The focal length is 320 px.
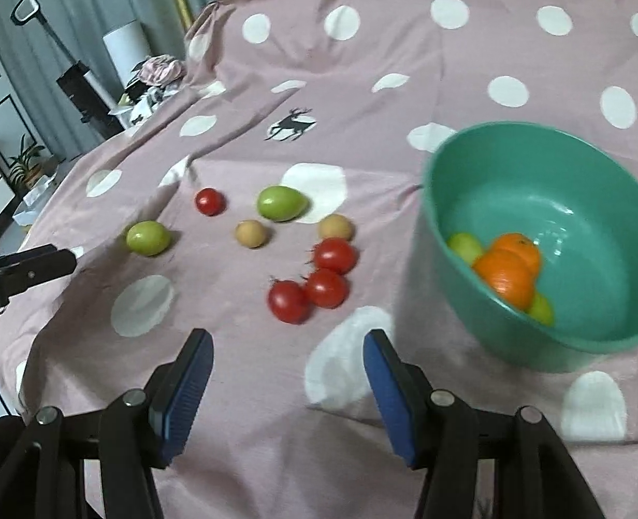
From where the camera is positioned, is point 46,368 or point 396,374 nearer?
point 396,374

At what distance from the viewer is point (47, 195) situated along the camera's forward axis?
2.489 feet

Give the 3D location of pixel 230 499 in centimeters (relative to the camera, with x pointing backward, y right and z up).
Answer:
(-12.6, -4.3, -12.6)

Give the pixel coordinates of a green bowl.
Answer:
[601,331]

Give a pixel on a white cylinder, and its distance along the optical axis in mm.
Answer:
(127, 46), 845 mm

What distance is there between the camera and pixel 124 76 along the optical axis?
0.941 meters

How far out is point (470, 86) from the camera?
1.343 ft

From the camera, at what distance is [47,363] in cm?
19.1

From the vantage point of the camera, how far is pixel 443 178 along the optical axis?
0.219 metres

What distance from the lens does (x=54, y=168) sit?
170.8 cm

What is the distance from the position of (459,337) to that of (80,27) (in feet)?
6.187

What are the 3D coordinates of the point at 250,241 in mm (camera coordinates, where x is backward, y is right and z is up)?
(-274, -60, 16)

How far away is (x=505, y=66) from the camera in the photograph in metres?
0.382

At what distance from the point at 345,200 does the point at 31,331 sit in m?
0.382

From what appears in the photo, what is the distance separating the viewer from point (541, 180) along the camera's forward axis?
0.775 feet

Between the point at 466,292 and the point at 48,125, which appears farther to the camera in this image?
the point at 48,125

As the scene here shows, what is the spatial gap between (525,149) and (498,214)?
0.219ft

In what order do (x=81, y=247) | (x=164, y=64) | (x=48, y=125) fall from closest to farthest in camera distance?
(x=81, y=247) < (x=164, y=64) < (x=48, y=125)

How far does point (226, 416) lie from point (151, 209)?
24.2 centimetres
